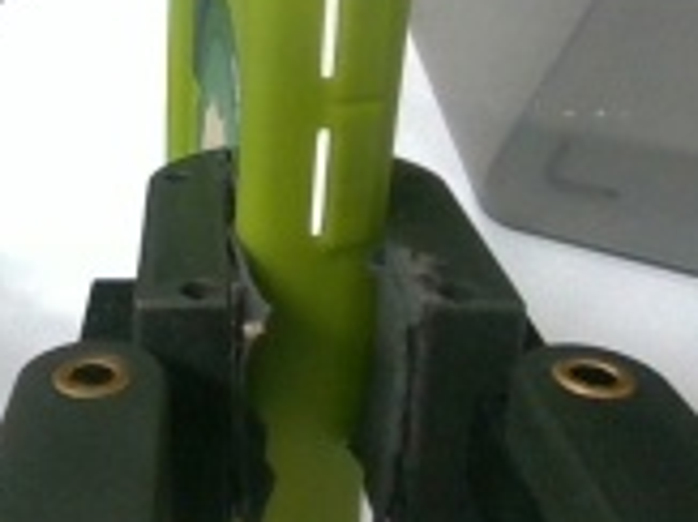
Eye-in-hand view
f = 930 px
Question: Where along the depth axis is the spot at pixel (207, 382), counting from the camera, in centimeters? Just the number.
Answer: 7.6

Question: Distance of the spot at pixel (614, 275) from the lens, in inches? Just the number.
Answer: 10.2

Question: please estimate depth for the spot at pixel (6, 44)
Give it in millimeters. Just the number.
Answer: 452

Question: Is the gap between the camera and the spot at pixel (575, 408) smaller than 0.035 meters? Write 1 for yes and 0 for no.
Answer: 0

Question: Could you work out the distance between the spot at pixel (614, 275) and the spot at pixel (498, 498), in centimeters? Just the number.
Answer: 18.8

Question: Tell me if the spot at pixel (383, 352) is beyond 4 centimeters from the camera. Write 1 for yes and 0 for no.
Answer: 1

